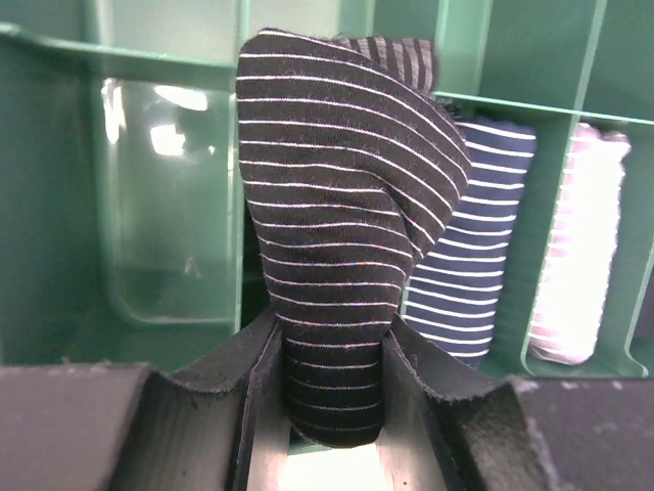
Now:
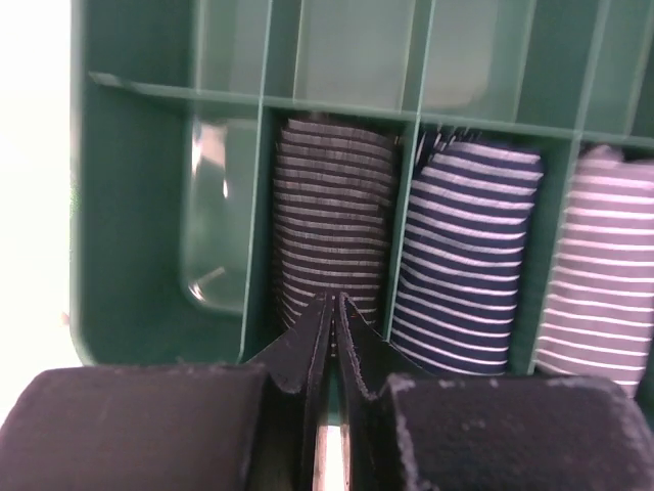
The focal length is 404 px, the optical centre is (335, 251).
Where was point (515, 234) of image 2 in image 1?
[512, 216]
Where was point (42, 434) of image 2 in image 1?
on the gripper
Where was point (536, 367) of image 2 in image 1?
[516, 337]
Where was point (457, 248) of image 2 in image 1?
[459, 233]
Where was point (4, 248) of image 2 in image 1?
out of view
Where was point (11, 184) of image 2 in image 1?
out of view
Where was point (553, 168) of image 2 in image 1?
[545, 145]
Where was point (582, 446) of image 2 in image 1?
on the gripper
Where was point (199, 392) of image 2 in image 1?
on the gripper
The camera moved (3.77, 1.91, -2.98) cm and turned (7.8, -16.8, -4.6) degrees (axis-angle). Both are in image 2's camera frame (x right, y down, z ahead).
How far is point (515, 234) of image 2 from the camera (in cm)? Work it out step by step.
Match in image 1: (512, 216)
Lens distortion: small
Without the rotation = (512, 216) rotated by (-7.8, 16.8, 4.6) degrees = (680, 293)
Parallax in x = 680 − 515 = 165 px
Pixels from centre = 680 − 335 = 345 px
Depth = (focal length × move right − pixels from centre × move ahead) / parallax = (404 × 3.77 − 345 × (-2.98)) / 165 = (1523.08 − (-1028.1)) / 165 = 2551.18 / 165 = 15.5 cm
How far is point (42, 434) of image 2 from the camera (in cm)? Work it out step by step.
Match in image 1: it moves with the camera, so can't triangulate
Depth ≈ 3.1 cm
